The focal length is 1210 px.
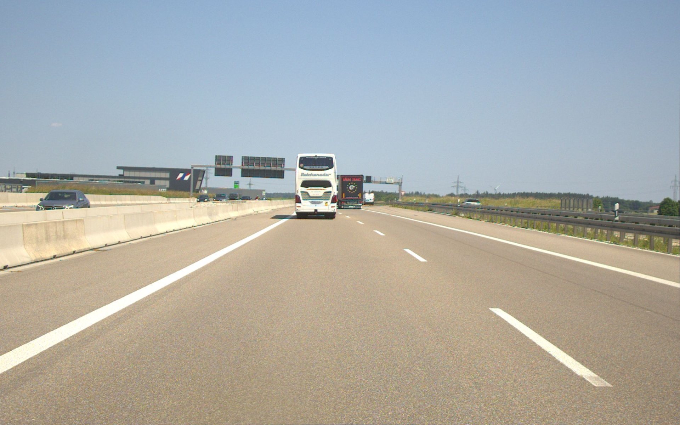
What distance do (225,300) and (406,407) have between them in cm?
864

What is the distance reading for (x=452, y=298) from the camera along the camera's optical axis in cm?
1767

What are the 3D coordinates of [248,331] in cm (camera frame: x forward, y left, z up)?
(1325, 97, -134)

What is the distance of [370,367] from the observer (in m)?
10.6

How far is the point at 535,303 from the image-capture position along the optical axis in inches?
673

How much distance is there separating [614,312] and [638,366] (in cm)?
504

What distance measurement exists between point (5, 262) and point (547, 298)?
10193 millimetres

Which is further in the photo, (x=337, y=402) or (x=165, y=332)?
(x=165, y=332)

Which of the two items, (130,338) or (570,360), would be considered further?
(130,338)

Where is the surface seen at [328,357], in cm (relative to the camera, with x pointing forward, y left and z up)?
(1124, 8, -137)

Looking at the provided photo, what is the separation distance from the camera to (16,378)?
975cm

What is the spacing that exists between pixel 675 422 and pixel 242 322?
22.5ft

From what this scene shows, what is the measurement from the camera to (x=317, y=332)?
13247 mm

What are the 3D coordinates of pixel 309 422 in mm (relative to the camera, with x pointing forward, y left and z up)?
(8080, 192, -1415)

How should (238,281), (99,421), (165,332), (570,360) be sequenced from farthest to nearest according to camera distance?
1. (238,281)
2. (165,332)
3. (570,360)
4. (99,421)

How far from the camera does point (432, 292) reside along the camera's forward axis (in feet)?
61.1

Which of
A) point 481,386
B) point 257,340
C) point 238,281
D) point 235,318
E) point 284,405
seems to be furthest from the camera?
point 238,281

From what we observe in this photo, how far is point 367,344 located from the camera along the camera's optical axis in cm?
1211

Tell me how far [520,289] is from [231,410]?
1148 cm

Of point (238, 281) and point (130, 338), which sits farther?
point (238, 281)

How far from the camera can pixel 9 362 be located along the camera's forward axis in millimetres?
10636

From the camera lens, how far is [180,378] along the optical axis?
9.90 meters

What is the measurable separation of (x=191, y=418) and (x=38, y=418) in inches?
40.4
